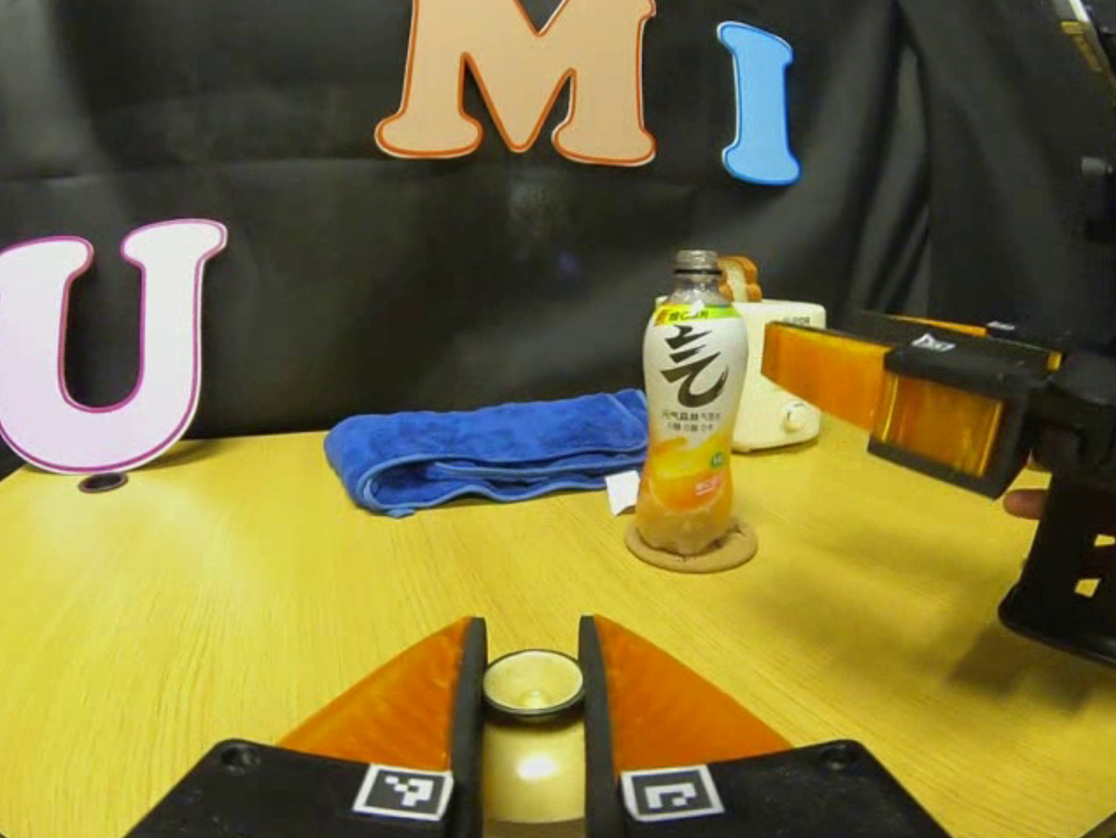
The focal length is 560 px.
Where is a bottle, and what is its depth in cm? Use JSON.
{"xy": [698, 338], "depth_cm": 28.6}
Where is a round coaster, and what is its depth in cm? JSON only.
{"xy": [737, 548], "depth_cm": 33.2}
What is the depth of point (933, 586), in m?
0.266
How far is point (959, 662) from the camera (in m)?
0.191
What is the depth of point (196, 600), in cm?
25.9
